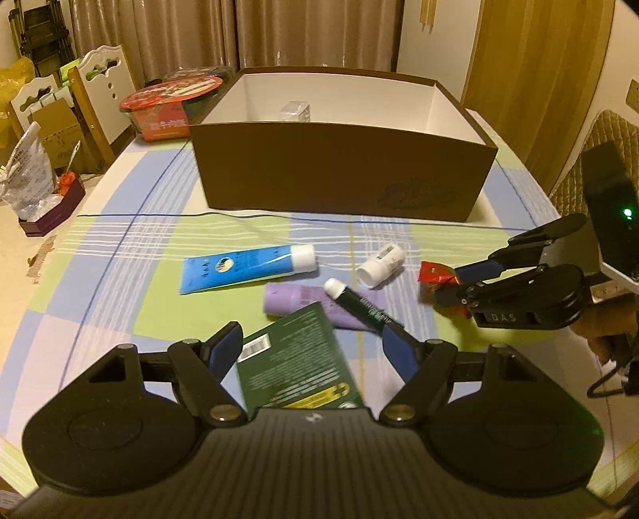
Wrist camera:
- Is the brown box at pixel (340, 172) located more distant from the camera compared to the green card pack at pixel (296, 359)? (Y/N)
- Y
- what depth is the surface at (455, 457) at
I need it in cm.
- 4.3 centimeters
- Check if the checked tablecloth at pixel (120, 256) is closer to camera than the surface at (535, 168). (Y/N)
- Y
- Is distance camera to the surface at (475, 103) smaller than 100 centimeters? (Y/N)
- Y
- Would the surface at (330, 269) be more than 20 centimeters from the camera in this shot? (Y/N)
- Y
